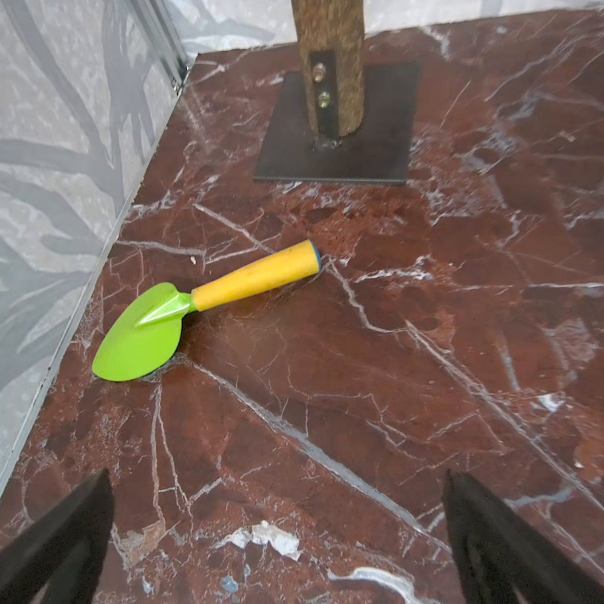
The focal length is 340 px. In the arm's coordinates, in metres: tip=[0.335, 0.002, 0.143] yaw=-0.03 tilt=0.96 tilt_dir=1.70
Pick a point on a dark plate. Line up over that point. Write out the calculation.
Dark plate: pixel (385, 131)
Spot straight below the gripper: (324, 488)
Offset right in the picture ≈ 0.075 m
Offset up in the picture ≈ 0.274 m
Picture right, in the arm's axes = (cos(yaw), sin(yaw)) = (cos(-0.03), sin(-0.03)) = (1.000, -0.030)
Picture up, in the arm's axes = (-sin(yaw), cos(yaw)) = (0.030, 1.000)
Move = offset right · picture right + offset up · picture up = 0.075 · (1.000, -0.030) + 0.274 · (0.030, 1.000) = (0.083, 0.272) m
Target = tip + move = (0.335, 0.002) + (0.083, 0.272) = (0.418, 0.274) m
Distance to move = √(0.083² + 0.272²) = 0.284 m
Lined up to begin with (within 0.02 m)? 0.284 ≥ 0.02, so no
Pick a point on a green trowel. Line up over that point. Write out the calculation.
Green trowel: pixel (204, 302)
Spot straight below the gripper: (324, 488)
Offset right in the picture ≈ -0.083 m
Offset up in the picture ≈ 0.119 m
Picture right, in the arm's axes = (cos(yaw), sin(yaw)) = (cos(-0.03), sin(-0.03)) = (1.000, -0.030)
Picture up, in the arm's axes = (-sin(yaw), cos(yaw)) = (0.030, 1.000)
Move = offset right · picture right + offset up · picture up = -0.083 · (1.000, -0.030) + 0.119 · (0.030, 1.000) = (-0.079, 0.121) m
Target = tip + move = (0.335, 0.002) + (-0.079, 0.121) = (0.256, 0.123) m
Distance to move = √((-0.079)² + 0.121²) = 0.145 m
Lined up to begin with (within 0.02 m)? 0.145 ≥ 0.02, so no
